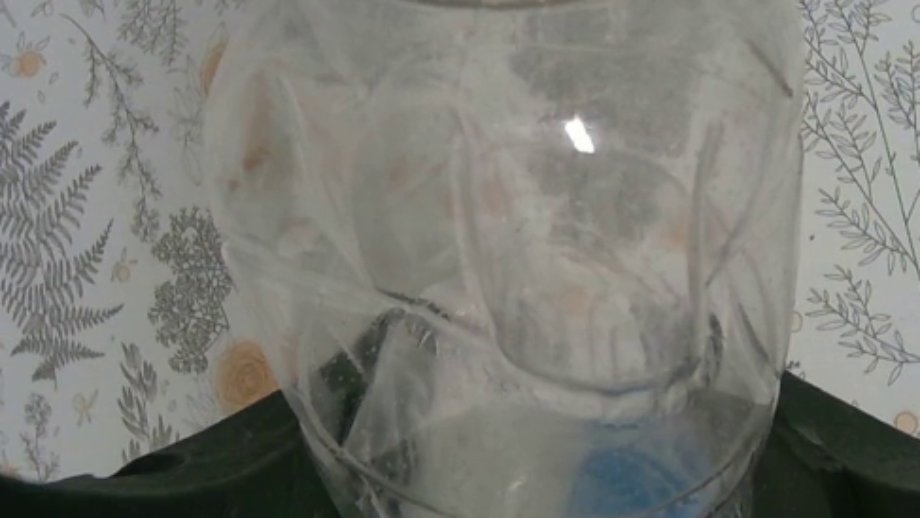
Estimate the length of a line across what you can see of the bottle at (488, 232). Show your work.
Physical span ≈ 26.6 cm
Opposite edges: (221, 232), (798, 232)
Span in pixels = 798 − 221 = 577 px
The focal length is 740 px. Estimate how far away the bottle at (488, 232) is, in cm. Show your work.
Depth = focal length × physical span / span in pixels = 740 × 26.6 / 577 = 34.1 cm
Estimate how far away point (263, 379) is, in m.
0.353
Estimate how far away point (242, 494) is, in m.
0.066
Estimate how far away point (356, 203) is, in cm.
35.3
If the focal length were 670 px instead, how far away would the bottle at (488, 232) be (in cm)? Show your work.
Depth = focal length × physical span / span in pixels = 670 × 26.6 / 577 = 30.9 cm
